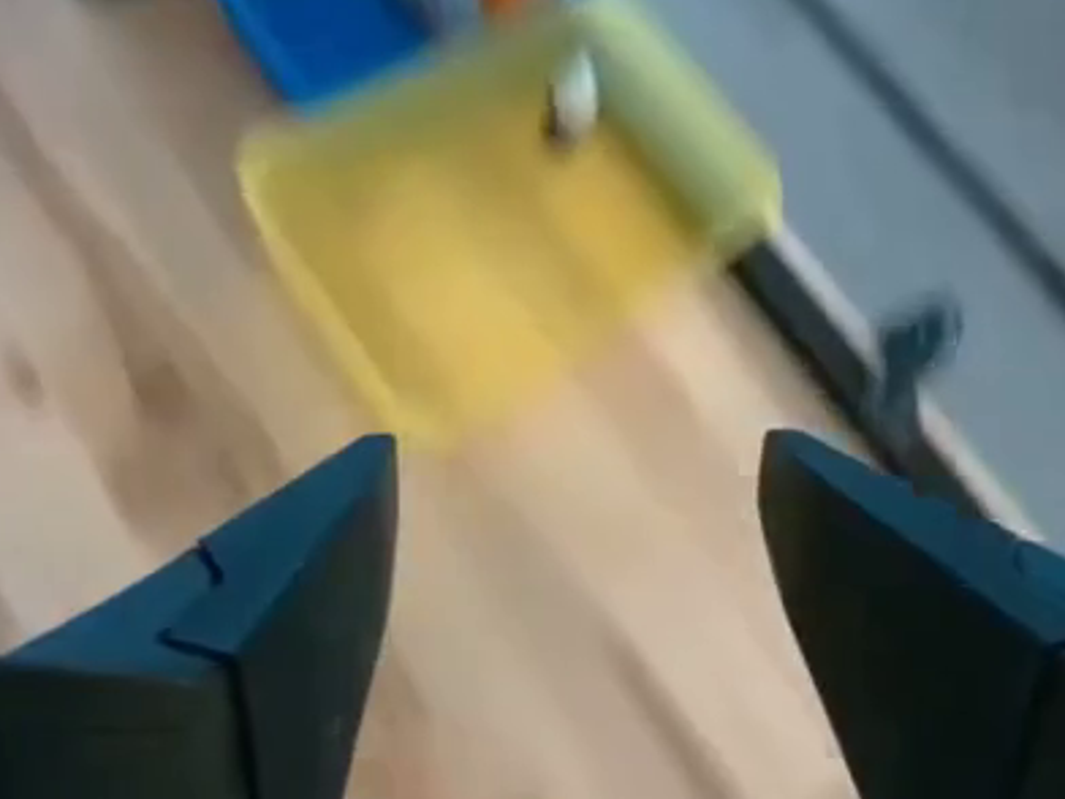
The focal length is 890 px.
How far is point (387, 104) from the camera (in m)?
0.34
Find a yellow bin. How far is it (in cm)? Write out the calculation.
Position in the image: (476, 243)
Edge pixels: (421, 67), (607, 335)
Span in the image = √((607 − 421)² + (335 − 67)²) = 326 px
Physical span ≈ 13.7 cm
Distance from the camera = focal length × physical span / span in the image = 890 × 13.7 / 326 = 37.4 cm
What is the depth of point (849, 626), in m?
0.09
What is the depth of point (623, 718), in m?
0.33
